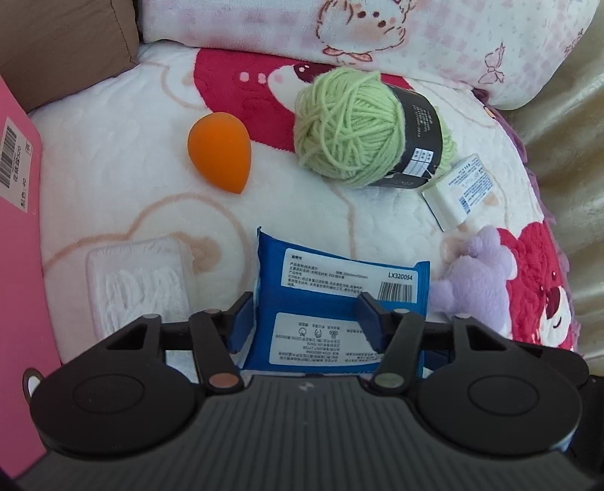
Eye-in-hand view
From where the camera stands, is the spot at pixel column 393, row 439 or the spot at pixel column 295, row 243 closer?
The spot at pixel column 393, row 439
From where the camera stands, is the spot at pixel column 507, row 48 or the spot at pixel column 104, row 87 closer?
The spot at pixel column 104, row 87
From where the camera stands, is the spot at pixel column 293, row 105 or the spot at pixel column 473, row 122 closer?
The spot at pixel column 293, row 105
Compute the depth of the spot at pixel column 378, row 157 in camera coordinates. (Unit: centimeters)
15.5 centimeters
